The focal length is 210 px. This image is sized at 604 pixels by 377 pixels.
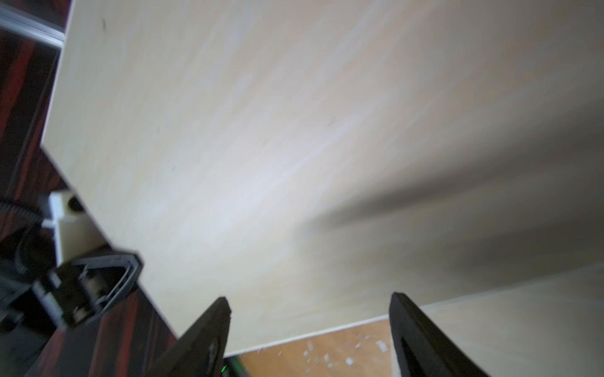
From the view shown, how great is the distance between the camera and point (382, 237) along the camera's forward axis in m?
0.121

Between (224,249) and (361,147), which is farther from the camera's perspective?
(224,249)

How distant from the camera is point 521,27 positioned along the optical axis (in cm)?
8.0

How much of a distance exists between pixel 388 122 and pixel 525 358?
0.147 m

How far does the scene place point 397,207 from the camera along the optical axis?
0.374 ft

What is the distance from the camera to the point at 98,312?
24.0 centimetres

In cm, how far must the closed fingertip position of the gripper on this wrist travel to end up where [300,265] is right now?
5.3

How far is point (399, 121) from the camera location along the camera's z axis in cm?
10.3

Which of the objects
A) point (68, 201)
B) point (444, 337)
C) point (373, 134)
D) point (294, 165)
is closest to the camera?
point (444, 337)

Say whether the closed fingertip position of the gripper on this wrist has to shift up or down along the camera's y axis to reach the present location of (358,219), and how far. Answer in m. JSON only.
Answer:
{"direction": "up", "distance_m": 0.033}

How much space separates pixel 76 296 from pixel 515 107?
1.287 feet

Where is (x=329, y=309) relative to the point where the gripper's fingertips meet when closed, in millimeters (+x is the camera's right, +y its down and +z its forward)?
(18, 30, 55)

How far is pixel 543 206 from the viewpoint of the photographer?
0.299 ft

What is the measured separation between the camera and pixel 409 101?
0.099m

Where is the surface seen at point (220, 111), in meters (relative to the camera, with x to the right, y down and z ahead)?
(-0.054, -0.046, 0.138)

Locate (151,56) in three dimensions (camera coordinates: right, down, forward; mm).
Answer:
(-106, -85, 148)

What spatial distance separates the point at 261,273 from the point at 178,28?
166mm

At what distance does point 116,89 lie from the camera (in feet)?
0.557

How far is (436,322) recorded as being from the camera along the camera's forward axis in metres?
0.156

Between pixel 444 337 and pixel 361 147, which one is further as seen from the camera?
pixel 361 147

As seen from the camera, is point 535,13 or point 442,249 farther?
point 442,249

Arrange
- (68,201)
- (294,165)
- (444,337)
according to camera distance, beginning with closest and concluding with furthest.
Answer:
1. (444,337)
2. (294,165)
3. (68,201)

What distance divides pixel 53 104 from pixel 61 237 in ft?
0.429

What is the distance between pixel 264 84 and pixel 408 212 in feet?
0.342

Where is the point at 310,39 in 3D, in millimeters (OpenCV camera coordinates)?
(4, -70, 107)

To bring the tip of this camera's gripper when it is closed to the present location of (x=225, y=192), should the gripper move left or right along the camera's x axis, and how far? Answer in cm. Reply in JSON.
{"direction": "left", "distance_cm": 5.8}

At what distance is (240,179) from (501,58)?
0.475 feet
